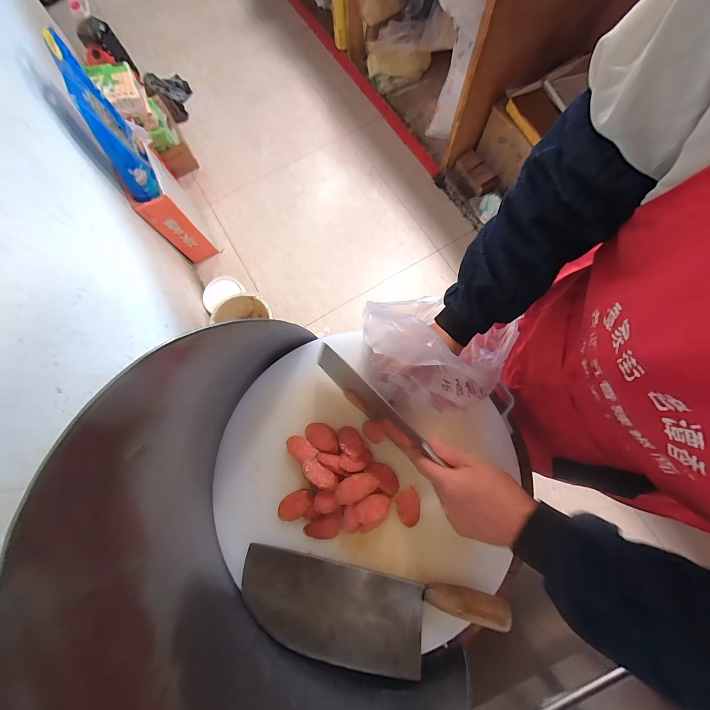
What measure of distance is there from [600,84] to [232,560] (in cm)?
63.3

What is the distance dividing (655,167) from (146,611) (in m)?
0.621

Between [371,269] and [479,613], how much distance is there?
1.252 meters

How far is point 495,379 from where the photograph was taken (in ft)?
1.404

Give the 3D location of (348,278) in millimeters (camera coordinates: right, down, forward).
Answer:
(-27, -345, 1399)

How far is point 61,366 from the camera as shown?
41.9 cm

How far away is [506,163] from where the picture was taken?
1.261 m

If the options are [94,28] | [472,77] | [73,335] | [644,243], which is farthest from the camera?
[94,28]

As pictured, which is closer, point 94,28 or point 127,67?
point 127,67

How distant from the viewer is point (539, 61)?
111.2cm

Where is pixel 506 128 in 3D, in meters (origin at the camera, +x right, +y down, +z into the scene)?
(0.577, -0.866, 1.181)

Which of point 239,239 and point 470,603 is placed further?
point 239,239

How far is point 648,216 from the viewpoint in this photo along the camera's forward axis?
0.775 feet

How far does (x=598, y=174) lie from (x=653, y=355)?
0.566ft

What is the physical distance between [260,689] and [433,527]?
0.255 meters

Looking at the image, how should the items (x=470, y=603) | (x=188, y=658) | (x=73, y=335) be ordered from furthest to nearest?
1. (x=73, y=335)
2. (x=470, y=603)
3. (x=188, y=658)

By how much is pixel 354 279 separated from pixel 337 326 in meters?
0.230

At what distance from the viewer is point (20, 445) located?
1.071ft

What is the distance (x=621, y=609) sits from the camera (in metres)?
0.243

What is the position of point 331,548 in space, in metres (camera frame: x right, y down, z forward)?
(-0.031, 0.259, 0.413)

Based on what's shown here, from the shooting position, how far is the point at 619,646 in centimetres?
24.7

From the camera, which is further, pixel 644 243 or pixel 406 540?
pixel 406 540

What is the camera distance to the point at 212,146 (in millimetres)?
1650
